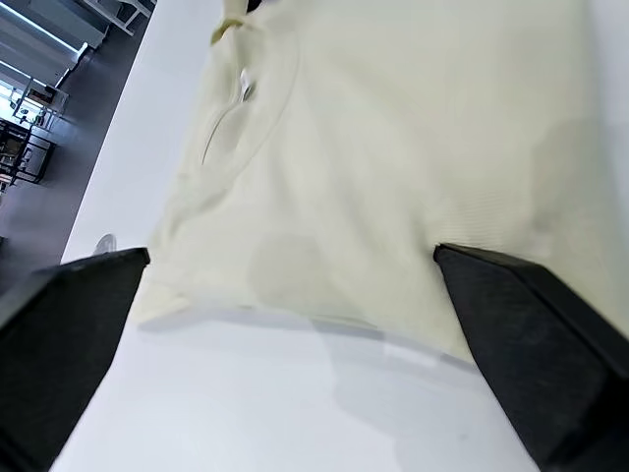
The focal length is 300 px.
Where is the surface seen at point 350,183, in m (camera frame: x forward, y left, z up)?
(0.123, -0.014, 0.028)

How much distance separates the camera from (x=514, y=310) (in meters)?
0.06

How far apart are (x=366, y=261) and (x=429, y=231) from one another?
24 millimetres

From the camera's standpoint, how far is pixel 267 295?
5.57 inches

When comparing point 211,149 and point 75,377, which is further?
point 211,149

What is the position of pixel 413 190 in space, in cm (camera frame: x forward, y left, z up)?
(10.5, -3.4, 2.1)

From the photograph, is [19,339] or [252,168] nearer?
[19,339]

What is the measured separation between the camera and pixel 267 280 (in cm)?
13.8

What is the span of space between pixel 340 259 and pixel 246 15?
0.27 meters

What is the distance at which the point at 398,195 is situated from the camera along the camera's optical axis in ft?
0.35

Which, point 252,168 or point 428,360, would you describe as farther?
point 252,168

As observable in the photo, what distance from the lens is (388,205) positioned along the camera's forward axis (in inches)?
4.32

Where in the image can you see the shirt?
[393,166]

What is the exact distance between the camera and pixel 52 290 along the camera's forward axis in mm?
60

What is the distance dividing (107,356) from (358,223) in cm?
8.9

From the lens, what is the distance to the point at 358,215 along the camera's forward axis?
116mm

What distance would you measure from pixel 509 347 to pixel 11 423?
0.10 metres

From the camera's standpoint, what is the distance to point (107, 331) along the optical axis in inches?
3.05
